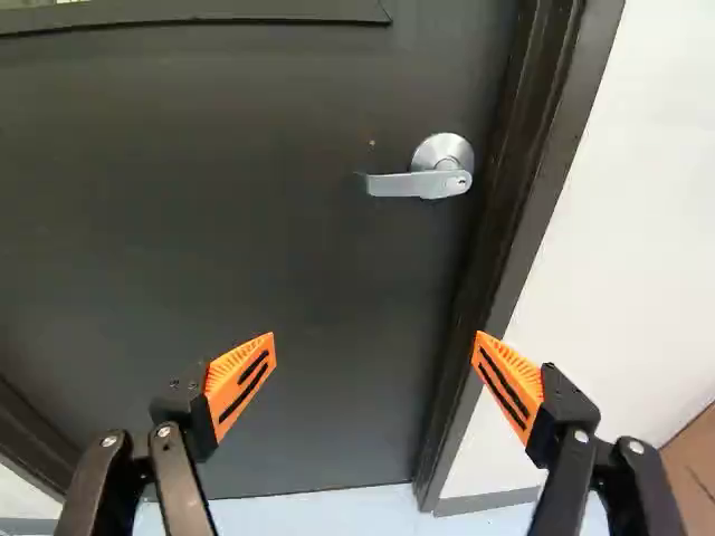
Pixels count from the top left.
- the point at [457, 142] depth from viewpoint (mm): 344
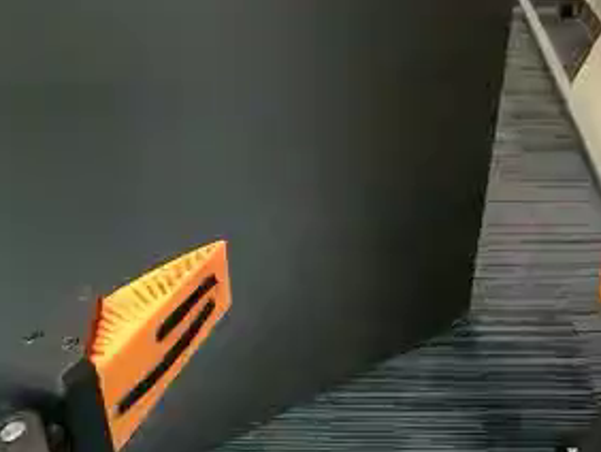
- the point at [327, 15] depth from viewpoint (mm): 542
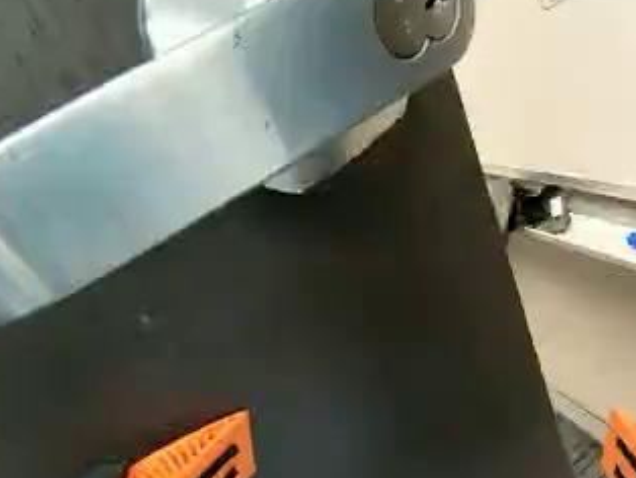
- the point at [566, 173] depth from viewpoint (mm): 645
